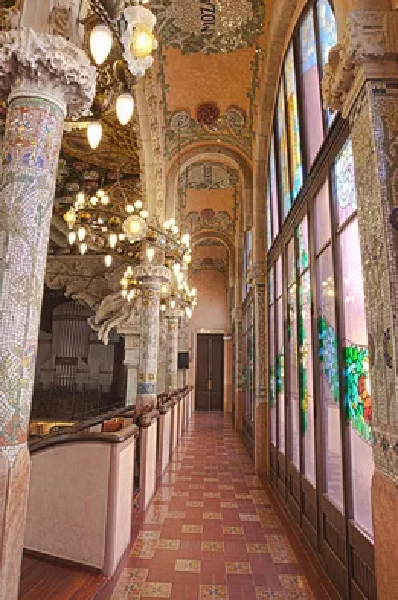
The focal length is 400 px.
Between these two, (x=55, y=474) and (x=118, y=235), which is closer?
(x=55, y=474)

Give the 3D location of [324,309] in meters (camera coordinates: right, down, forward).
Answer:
(1.25, 0.07, 4.08)

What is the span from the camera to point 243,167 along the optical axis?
9263 mm

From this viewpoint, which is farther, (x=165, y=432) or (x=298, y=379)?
(x=165, y=432)

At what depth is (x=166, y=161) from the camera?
9.04 m

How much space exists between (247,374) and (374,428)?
854 cm

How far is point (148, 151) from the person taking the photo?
7941 millimetres

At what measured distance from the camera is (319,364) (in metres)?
4.23

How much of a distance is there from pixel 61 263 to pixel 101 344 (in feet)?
14.9

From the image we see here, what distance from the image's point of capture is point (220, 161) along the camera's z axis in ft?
31.1

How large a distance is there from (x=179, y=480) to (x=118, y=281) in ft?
30.2

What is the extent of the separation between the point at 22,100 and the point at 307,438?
4.42 meters

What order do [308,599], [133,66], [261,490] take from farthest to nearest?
[261,490] → [308,599] → [133,66]

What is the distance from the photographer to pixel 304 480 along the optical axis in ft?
15.4

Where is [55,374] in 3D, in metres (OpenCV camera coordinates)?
(-6.41, 3.25, 18.41)

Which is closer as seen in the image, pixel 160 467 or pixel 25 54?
pixel 25 54

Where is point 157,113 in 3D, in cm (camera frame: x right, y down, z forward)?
(-82, -370, 767)

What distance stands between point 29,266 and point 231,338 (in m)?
15.6

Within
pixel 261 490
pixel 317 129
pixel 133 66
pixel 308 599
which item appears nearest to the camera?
pixel 133 66

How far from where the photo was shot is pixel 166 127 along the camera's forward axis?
836cm

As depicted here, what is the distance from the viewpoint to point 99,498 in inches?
140

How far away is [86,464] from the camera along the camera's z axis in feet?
12.0

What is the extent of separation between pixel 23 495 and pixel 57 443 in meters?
1.45
